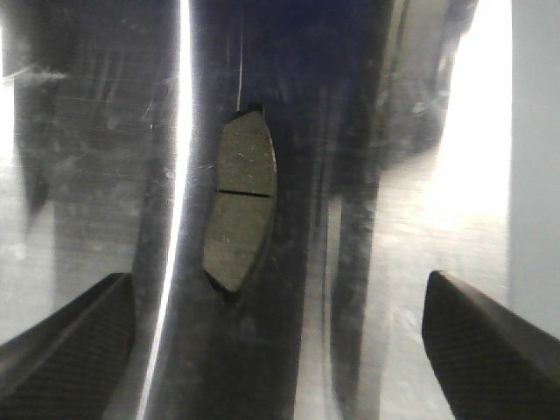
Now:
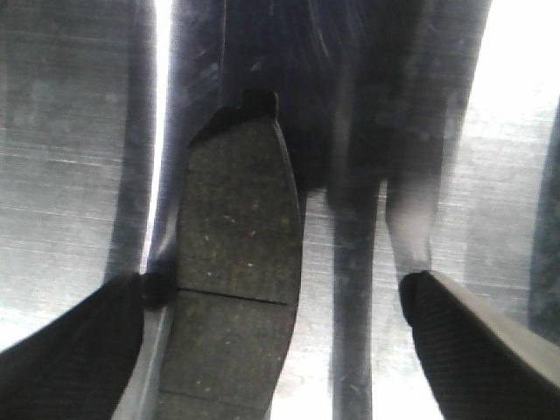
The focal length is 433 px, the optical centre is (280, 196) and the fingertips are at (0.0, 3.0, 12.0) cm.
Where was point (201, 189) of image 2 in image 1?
[228, 141]
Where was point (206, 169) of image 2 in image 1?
[230, 132]
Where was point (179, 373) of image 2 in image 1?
[214, 232]
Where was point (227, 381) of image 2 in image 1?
[238, 235]
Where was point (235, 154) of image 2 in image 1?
[243, 125]
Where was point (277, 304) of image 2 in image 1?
[262, 195]
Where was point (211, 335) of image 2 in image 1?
[230, 212]
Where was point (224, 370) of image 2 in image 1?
[237, 229]
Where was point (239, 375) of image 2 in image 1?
[244, 232]
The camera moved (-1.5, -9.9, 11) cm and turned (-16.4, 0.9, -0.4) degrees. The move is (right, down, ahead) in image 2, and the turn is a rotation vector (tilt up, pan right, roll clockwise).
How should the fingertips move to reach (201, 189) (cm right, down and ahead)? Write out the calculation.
Same point in image 1: (228, 141)
Lens distortion: small
With the camera's turn undone = (228, 141) rotated by (16.4, -0.9, 0.4) degrees = (217, 6)
Parallax in y = 6 - 189 = -183 px
Pixels from centre = 6 - 196 = -190 px
Depth = (focal length × move down - pixels from centre × move ahead) / parallax = (433 × (-9.9) - (-190) × 11) / (-183) = (-4286.7 - (-2090)) / (-183) = -2196.7 / (-183) = 12.0 cm
Right of the camera = (x - centre x) × depth / focal length = (201 - 280) × 12.0 / 433 = -2.2 cm
Down from the camera = (y - centre y) × depth / focal length = (189 - 196) × 12.0 / 433 = -0.2 cm
From the fingertips = (right, down, depth) - fingertips = (-2.2, -0.2, 12.0) - (0.0, 3.0, 12.0) = (-2.2, -3.2, 0.0) cm
Between the fingers? no
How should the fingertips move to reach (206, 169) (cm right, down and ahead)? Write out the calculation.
Same point in image 1: (230, 132)
Lens distortion: small
With the camera's turn undone = (230, 132) rotated by (16.4, -0.9, 0.4) degrees = (219, -5)
Parallax in y = -5 - 169 = -174 px
Pixels from centre = -5 - 196 = -201 px
Depth = (focal length × move down - pixels from centre × move ahead) / parallax = (433 × (-9.9) - (-201) × 11) / (-174) = (-4286.7 - (-2211)) / (-174) = -2075.7 / (-174) = 11.9 cm
Right of the camera = (x - centre x) × depth / focal length = (206 - 280) × 11.9 / 433 = -2.0 cm
Down from the camera = (y - centre y) × depth / focal length = (169 - 196) × 11.9 / 433 = -0.7 cm
From the fingertips = (right, down, depth) - fingertips = (-2.0, -0.7, 11.9) - (0.0, 3.0, 12.0) = (-2.0, -3.7, -0.1) cm
Between the fingers? no
